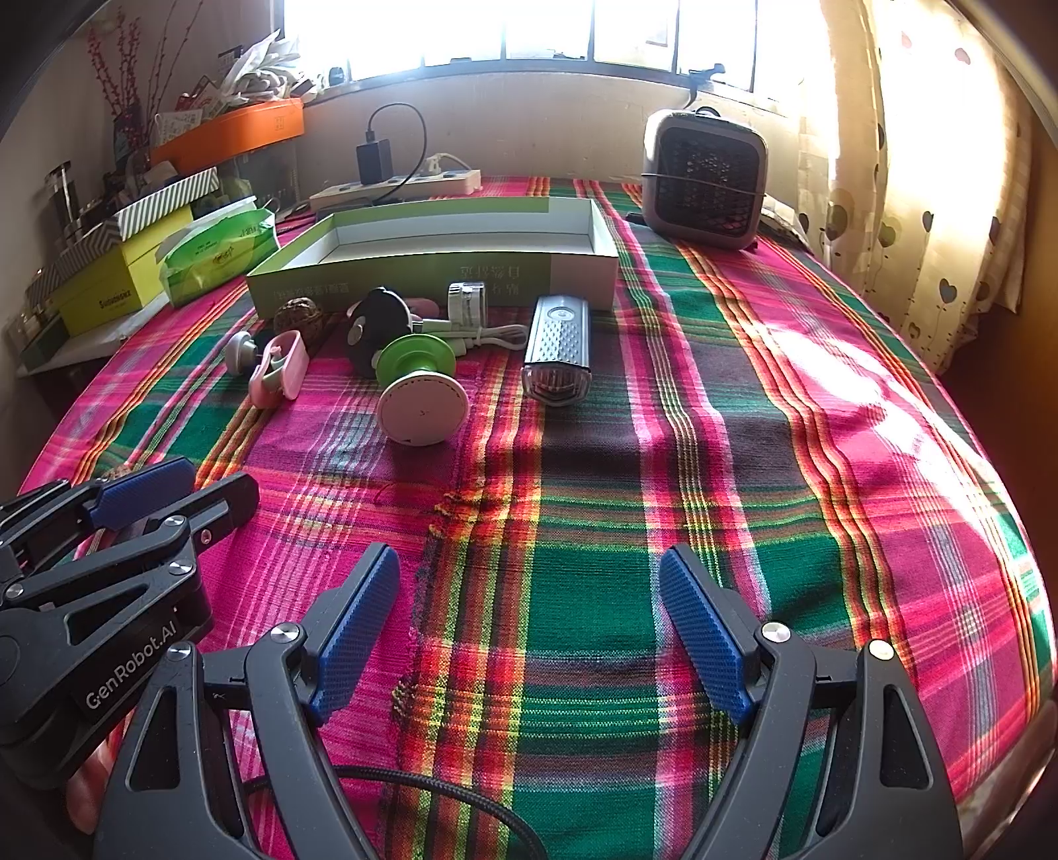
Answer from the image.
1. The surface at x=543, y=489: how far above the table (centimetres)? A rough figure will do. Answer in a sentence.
Relative to the table, the height of the surface at x=543, y=489 is 0 cm.
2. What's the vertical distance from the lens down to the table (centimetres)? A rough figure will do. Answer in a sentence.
The camera is 11 cm above the table.
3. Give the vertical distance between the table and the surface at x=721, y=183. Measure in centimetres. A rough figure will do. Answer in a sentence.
Measured up from the table, the surface at x=721, y=183 is at 7 cm.
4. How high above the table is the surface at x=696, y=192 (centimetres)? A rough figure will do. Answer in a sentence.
Measured up from the table, the surface at x=696, y=192 is at 5 cm.
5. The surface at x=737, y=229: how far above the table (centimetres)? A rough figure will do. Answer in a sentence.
Relative to the table, the height of the surface at x=737, y=229 is 3 cm.
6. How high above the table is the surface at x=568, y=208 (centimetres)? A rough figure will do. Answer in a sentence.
Measured up from the table, the surface at x=568, y=208 is at 3 cm.
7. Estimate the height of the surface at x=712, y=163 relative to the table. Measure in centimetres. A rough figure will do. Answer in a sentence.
The surface at x=712, y=163 is 9 cm above the table.
